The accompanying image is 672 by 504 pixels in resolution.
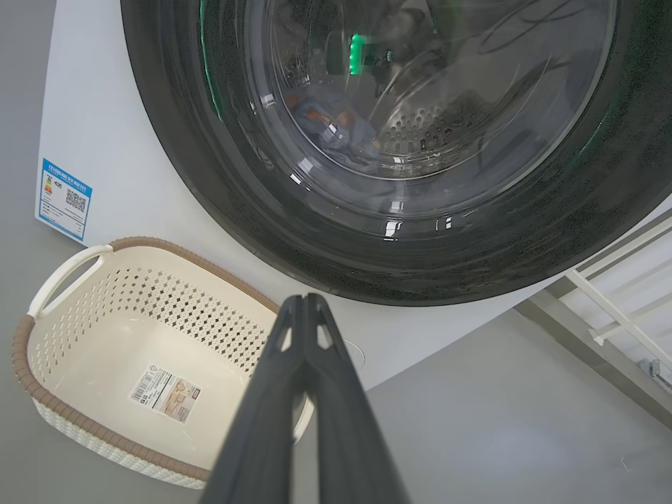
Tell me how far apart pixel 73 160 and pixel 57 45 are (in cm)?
13.2

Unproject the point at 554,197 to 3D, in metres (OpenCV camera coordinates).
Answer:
(0.199, -0.050, 0.321)

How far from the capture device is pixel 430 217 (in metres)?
0.375

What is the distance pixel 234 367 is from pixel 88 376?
0.194m

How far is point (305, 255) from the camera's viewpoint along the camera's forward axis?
38.5 cm

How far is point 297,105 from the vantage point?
341 mm

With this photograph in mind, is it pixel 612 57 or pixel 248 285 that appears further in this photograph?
pixel 248 285

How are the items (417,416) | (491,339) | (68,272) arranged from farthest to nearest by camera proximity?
(491,339), (417,416), (68,272)

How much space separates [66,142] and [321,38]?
31.7cm

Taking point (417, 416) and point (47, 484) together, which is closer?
point (47, 484)

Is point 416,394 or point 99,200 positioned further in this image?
point 416,394

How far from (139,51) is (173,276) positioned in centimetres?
28.0

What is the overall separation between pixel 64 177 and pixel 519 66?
0.515 meters

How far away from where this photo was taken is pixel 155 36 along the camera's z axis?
270mm

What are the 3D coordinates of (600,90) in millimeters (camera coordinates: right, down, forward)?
(208, -127, 270)

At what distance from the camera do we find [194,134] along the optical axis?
31.7 centimetres

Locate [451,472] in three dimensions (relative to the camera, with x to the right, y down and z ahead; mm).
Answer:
(223, 429, 680)

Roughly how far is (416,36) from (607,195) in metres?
0.215

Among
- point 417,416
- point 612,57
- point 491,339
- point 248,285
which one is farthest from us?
point 491,339

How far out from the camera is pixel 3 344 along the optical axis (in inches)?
14.70

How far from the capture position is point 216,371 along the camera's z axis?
51.0 centimetres

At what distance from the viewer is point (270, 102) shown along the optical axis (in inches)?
13.39

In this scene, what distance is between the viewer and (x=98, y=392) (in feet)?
1.327
